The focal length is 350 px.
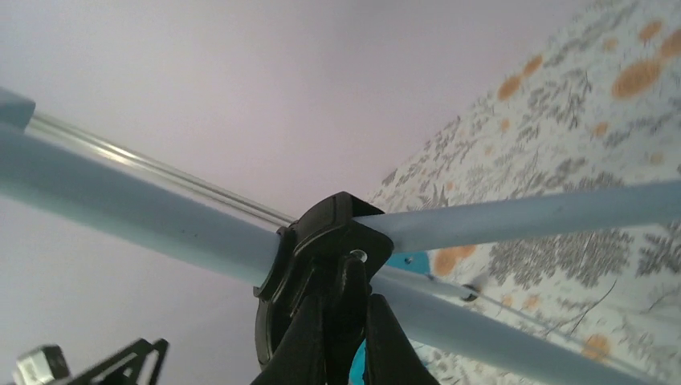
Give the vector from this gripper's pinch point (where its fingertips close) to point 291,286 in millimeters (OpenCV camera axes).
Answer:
(-17, -6, 9)

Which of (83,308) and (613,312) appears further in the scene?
(83,308)

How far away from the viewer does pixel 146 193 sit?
0.101m

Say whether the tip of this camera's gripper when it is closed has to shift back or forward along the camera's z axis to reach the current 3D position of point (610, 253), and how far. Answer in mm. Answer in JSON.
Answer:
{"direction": "forward", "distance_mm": 186}

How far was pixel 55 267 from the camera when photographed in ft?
2.236

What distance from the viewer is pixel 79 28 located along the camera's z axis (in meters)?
0.580

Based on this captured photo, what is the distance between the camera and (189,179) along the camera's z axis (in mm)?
879

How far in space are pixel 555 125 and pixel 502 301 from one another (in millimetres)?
207

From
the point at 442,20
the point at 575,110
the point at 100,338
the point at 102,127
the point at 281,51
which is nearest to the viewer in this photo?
the point at 575,110

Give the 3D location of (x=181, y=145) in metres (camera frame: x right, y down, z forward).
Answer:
(-0.374, -0.116, 0.797)

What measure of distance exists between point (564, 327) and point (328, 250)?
0.285 meters

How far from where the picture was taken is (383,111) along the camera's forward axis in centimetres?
61.6

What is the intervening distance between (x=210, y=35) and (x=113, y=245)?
0.506 m

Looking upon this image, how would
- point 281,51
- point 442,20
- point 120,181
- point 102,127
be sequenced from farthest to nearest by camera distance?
point 102,127 > point 281,51 > point 442,20 > point 120,181

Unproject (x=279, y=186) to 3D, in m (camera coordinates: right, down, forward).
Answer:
(-0.155, -0.023, 0.860)

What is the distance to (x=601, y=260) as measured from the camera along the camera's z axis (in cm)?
28.6

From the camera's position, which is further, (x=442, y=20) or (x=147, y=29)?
(x=147, y=29)

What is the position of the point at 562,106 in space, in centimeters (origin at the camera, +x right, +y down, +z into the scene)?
(25.3, -10.3, 39.2)

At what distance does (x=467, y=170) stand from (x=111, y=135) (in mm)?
799

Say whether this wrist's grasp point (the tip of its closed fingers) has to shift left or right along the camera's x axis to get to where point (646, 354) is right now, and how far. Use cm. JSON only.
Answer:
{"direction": "right", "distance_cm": 20.7}

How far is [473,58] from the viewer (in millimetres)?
504

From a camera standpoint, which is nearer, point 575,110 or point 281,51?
point 575,110

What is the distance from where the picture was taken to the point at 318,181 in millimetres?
816

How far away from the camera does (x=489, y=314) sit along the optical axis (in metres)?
0.365

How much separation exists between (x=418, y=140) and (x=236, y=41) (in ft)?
1.187

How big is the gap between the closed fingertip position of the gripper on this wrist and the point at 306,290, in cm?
1.5

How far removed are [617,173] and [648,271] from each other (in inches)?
3.65
